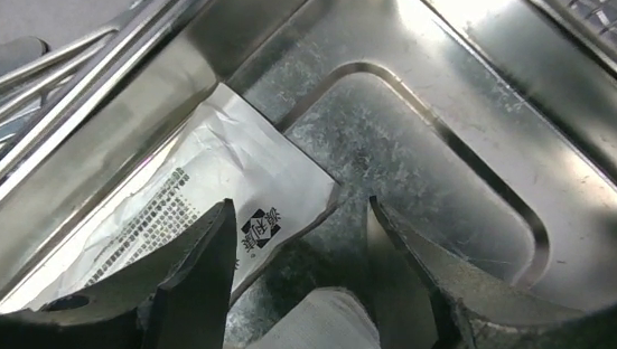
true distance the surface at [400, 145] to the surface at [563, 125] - 0.049 m
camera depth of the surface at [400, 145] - 0.157 m
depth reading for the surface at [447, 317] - 0.068 m
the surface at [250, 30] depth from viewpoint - 0.151 m
